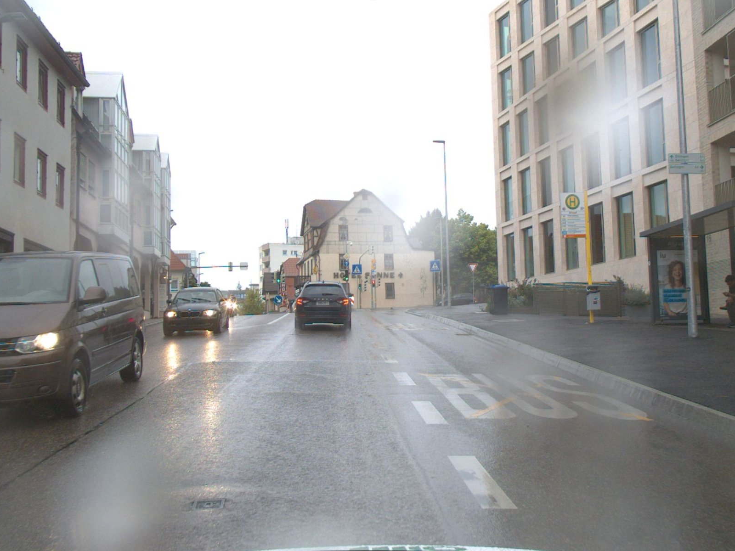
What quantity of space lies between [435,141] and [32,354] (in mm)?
40846

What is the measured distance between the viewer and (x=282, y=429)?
749 cm

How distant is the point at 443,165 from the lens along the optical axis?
5217 centimetres

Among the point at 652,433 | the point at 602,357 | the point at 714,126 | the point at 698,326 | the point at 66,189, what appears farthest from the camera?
the point at 66,189

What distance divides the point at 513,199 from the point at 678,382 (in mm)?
41742

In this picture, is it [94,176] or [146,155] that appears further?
[146,155]

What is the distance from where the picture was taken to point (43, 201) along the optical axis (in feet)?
77.0

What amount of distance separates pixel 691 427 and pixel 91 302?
23.2ft

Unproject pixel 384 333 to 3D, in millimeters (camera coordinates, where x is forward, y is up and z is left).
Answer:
(55497, -4140, -1248)

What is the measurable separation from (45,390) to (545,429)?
18.1ft

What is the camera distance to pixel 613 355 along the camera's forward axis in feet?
42.9

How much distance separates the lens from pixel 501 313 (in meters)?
27.3

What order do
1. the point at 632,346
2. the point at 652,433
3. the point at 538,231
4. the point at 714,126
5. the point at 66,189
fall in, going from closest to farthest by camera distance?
the point at 652,433, the point at 632,346, the point at 714,126, the point at 66,189, the point at 538,231

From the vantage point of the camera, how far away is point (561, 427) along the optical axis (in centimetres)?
782

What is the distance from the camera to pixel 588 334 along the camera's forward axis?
17.5 m

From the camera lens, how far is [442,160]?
52294 mm

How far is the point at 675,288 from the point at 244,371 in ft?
43.2

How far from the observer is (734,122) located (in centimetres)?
2209

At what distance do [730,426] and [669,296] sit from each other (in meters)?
13.2

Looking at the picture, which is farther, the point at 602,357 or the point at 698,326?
the point at 698,326

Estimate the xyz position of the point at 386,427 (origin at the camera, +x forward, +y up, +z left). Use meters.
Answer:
(7.70, -1.50, -0.19)

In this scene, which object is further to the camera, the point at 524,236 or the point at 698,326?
the point at 524,236

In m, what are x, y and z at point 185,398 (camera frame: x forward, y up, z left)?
(9.46, -1.50, 2.32)
